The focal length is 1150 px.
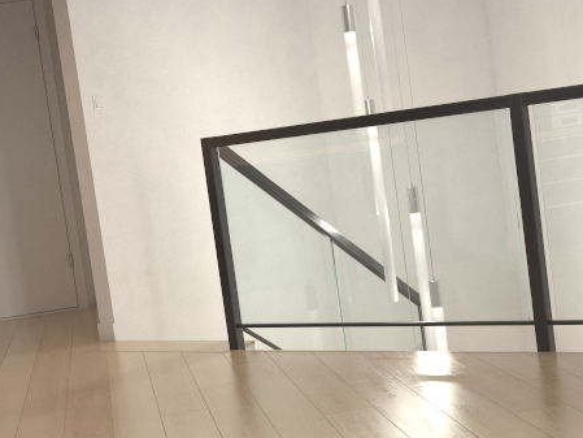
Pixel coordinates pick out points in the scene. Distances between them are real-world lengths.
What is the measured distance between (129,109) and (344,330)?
1682 millimetres

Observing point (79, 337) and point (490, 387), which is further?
point (79, 337)

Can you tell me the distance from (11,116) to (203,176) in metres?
1.56

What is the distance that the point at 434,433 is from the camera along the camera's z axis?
3.56 metres

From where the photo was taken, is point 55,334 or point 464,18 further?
point 464,18

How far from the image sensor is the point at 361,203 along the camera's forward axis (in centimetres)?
492

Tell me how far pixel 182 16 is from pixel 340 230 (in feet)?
7.50

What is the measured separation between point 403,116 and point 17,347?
2.78 m

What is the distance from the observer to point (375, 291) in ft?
16.2

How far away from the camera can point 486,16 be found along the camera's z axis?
8022mm

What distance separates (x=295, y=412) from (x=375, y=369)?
24.7 inches

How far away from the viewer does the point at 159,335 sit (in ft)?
20.9

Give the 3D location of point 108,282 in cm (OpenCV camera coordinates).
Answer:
(-98, 34, 608)

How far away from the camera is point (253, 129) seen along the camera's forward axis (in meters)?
7.22

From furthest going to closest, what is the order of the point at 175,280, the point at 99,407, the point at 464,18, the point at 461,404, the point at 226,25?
the point at 464,18, the point at 226,25, the point at 175,280, the point at 99,407, the point at 461,404

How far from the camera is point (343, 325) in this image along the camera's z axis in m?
5.04

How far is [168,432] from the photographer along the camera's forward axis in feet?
13.1

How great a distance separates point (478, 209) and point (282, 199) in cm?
95

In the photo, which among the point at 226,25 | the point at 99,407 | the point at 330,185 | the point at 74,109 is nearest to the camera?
the point at 99,407

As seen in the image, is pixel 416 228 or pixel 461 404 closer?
pixel 461 404

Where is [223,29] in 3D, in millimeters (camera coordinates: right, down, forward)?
(-415, -1156, 7039)

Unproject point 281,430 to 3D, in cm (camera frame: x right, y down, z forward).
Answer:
(-4, 70, 382)

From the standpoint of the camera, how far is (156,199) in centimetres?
643
